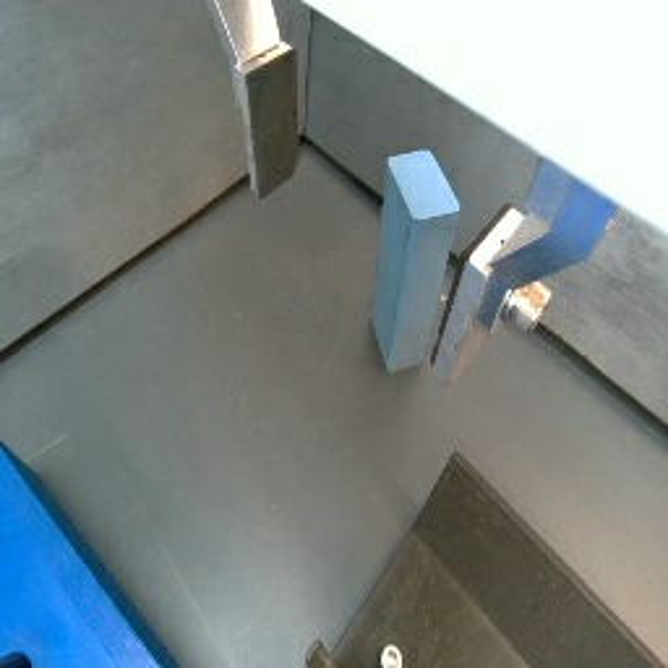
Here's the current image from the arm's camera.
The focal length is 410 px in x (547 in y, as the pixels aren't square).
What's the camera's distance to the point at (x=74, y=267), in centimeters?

about 29.6 centimeters

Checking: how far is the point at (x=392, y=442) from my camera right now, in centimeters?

about 25.5 centimeters

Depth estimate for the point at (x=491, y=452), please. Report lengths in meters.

about 0.251 meters

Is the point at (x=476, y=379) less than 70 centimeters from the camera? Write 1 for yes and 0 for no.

1

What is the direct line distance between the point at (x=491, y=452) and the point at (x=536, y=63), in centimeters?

about 21.5 centimeters

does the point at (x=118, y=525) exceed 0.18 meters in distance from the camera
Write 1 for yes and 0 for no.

1

